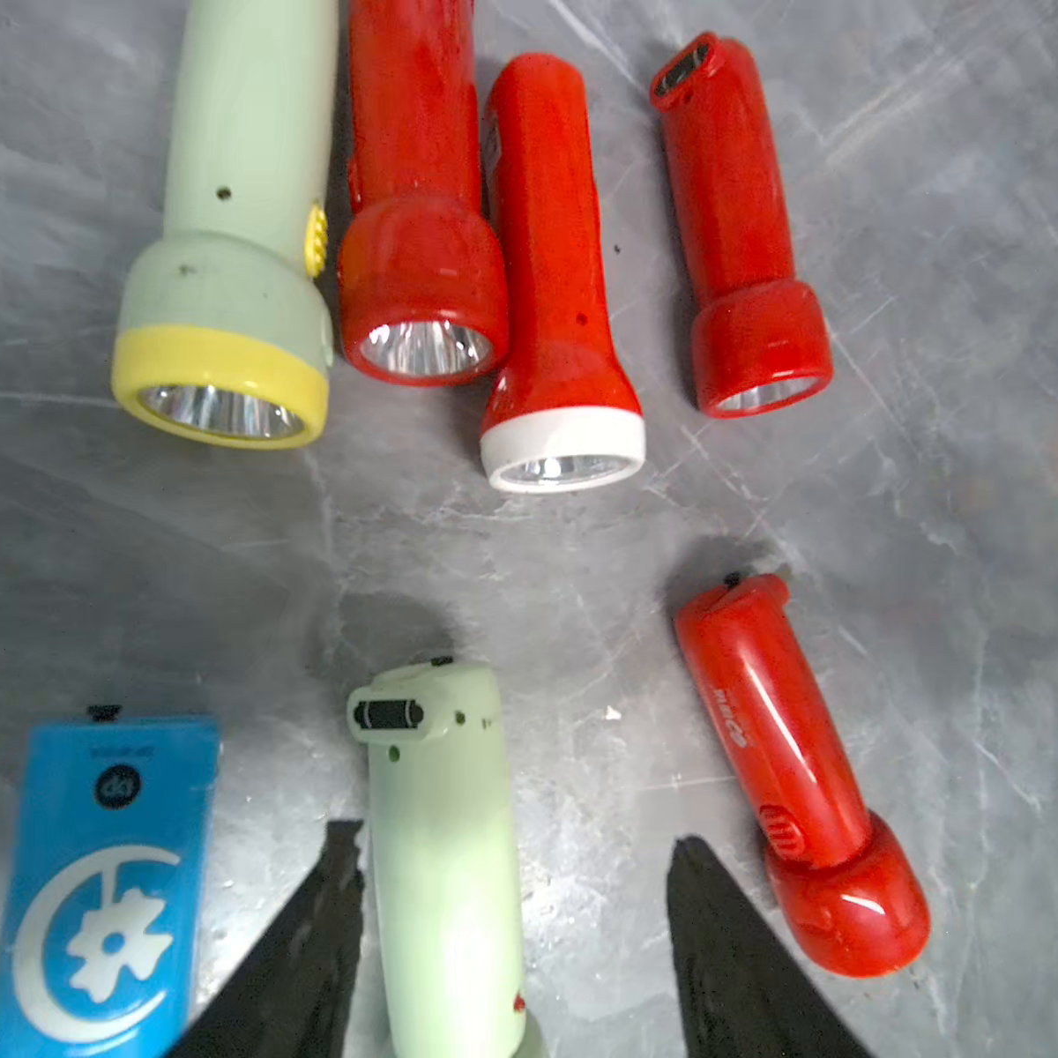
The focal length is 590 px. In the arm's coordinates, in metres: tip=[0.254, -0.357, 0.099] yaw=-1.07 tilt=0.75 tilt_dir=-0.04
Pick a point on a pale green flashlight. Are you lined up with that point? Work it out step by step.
Pale green flashlight: pixel (443, 826)
Going straight down, the gripper lands at: (435, 790)
Error right in the image: about 0.002 m
Error up in the image: about -0.008 m
Image right, in the arm's axes = (cos(yaw), sin(yaw)) = (cos(-1.07), sin(-1.07)) = (0.480, -0.877)
Image up, in the arm's axes = (-sin(yaw), cos(yaw)) = (0.877, 0.480)
Move = error right * image right + error up * image up = 0.002 * (0.480, -0.877) + (-0.008) * (0.877, 0.480) = (-0.006, -0.006) m
Target = tip + move = (0.254, -0.357) + (-0.006, -0.006) = (0.248, -0.363) m
Length of the move = sqrt((-0.006)^2 + (-0.006)^2) = 0.008 m
Lined up (within 0.02 m)? 0.008 < 0.02, so yes
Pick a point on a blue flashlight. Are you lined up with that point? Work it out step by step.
Blue flashlight: pixel (103, 872)
Going straight down, the gripper lands at: (435, 790)
Error right in the image: about -0.066 m
Error up in the image: about -0.008 m
Image right, in the arm's axes = (cos(yaw), sin(yaw)) = (cos(-1.07), sin(-1.07)) = (0.480, -0.877)
Image up, in the arm's axes = (-sin(yaw), cos(yaw)) = (0.877, 0.480)
Move = error right * image right + error up * image up = -0.066 * (0.480, -0.877) + (-0.008) * (0.877, 0.480) = (-0.039, 0.054) m
Target = tip + move = (0.254, -0.357) + (-0.039, 0.054) = (0.215, -0.303) m
Length of the move = sqrt((-0.039)^2 + 0.054^2) = 0.067 m
Lined up (within 0.02 m)? 0.067 >= 0.02, so no
